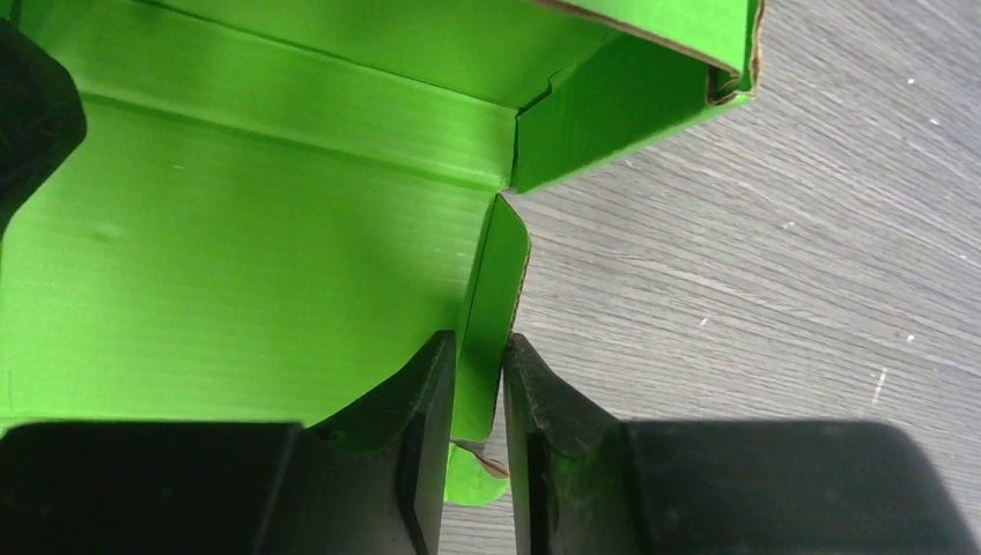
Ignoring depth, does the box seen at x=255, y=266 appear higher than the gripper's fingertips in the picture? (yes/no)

yes

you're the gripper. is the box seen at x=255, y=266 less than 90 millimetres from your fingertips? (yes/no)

yes

